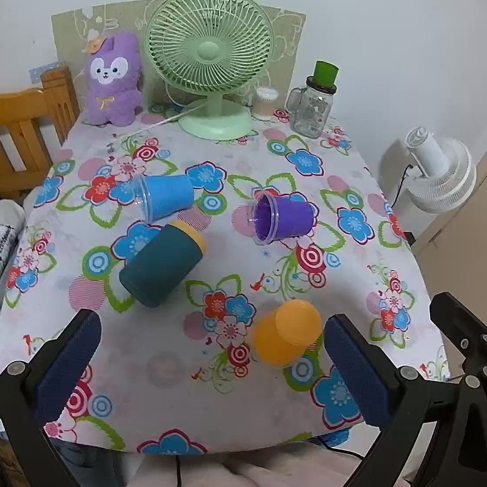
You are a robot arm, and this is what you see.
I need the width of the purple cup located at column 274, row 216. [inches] 2.5
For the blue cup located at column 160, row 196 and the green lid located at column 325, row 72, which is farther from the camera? green lid
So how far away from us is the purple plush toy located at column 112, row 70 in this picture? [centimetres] 49.5
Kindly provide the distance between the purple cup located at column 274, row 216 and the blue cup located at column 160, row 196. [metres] 0.167
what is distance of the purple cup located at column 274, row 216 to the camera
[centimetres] 36.7
